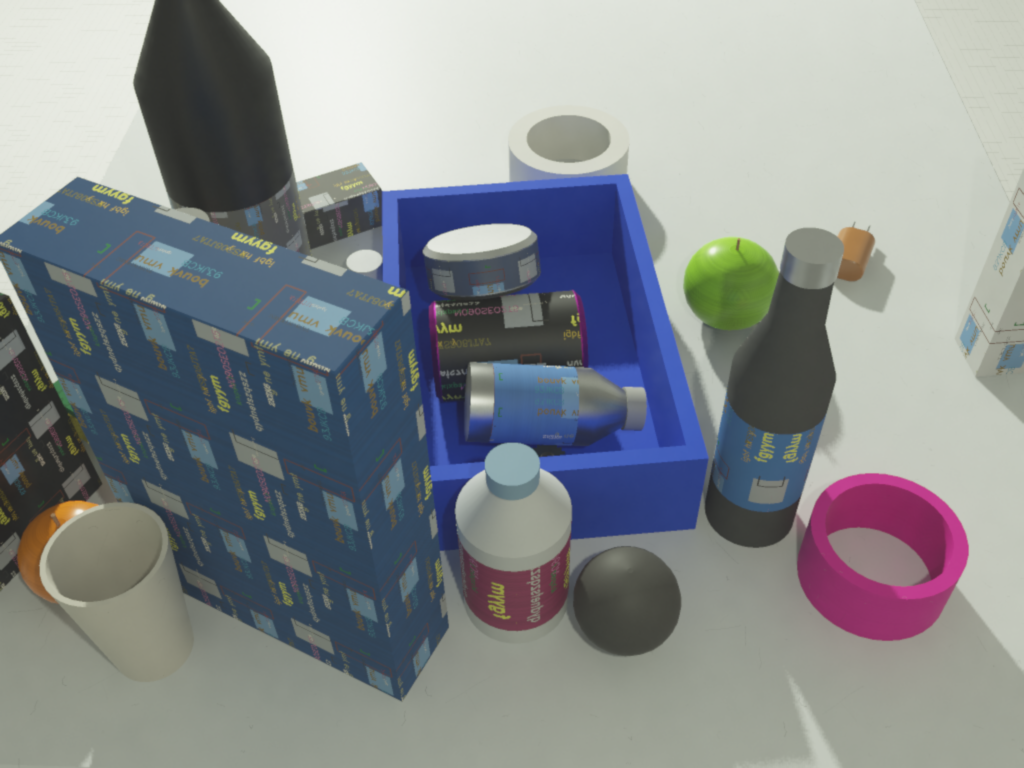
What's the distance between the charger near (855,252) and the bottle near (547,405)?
Around 13.2 inches.
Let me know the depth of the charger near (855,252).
It's about 33.9 inches away.
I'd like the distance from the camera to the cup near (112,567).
I'd say 24.5 inches.
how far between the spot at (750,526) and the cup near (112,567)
Straight line: 15.6 inches.
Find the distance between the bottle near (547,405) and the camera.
That's 27.1 inches.
